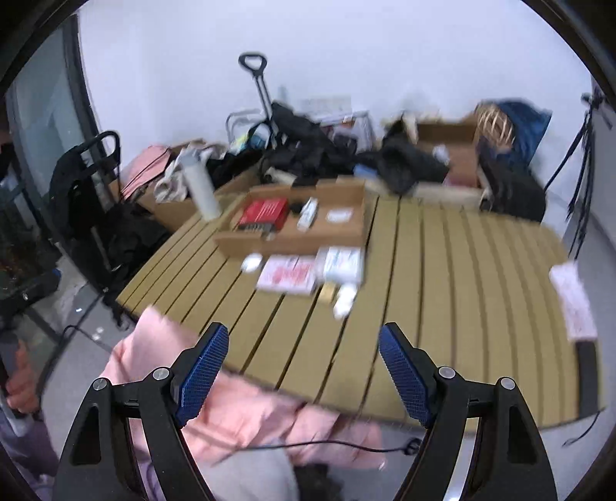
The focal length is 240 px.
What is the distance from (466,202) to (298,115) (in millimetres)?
721

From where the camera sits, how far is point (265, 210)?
1.864 feet

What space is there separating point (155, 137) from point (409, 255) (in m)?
1.89

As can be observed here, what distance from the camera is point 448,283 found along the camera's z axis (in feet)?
1.19

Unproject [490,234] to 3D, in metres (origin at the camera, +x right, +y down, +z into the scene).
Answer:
(0.434, -0.063, 0.424)

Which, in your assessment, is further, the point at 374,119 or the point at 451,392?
the point at 374,119

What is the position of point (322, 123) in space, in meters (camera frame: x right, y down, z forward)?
(0.084, -0.611, 0.922)

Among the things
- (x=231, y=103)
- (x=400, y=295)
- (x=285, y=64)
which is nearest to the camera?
(x=400, y=295)

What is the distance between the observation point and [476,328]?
288mm

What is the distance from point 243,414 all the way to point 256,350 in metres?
0.11

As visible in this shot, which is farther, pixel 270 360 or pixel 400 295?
pixel 400 295

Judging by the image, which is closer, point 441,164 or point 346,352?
point 346,352

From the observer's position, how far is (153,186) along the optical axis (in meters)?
1.17

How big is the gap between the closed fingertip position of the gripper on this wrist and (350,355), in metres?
0.21

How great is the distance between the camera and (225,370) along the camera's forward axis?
0.32m

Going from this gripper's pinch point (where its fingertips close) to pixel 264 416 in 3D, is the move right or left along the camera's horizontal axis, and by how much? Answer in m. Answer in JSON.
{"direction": "left", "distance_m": 0.050}

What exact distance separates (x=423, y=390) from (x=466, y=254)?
0.45 metres

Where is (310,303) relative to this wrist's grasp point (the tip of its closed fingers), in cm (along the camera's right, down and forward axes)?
(1.1, 3.3, 26.0)

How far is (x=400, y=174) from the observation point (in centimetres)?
57.4

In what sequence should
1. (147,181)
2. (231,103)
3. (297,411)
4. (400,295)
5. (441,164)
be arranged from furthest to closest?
(147,181) → (231,103) → (441,164) → (400,295) → (297,411)

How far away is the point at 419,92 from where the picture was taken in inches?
28.52

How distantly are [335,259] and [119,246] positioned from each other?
2.965ft

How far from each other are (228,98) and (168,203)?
27.60 inches

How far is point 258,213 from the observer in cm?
56.4

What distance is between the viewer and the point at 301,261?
43.9 cm

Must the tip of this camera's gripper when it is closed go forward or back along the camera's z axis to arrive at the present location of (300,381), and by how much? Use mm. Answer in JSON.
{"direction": "forward", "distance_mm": 166}

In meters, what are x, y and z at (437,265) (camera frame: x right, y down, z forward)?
(0.252, 0.007, 0.396)
